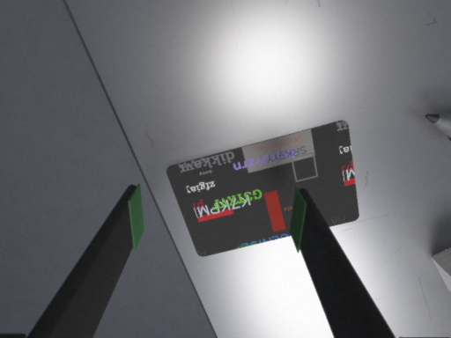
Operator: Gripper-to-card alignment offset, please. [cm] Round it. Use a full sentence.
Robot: Aiming the tool tip at the card without moving forward requires 2 cm right and 0 cm up.
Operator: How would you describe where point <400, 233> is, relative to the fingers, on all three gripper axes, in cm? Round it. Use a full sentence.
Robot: I can touch point <400, 233> with my fingertips by moving 10 cm right, 3 cm down and 2 cm forward.
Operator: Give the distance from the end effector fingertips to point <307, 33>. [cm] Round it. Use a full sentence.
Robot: The Euclidean distance from the gripper fingertips to point <307, 33> is 8 cm.
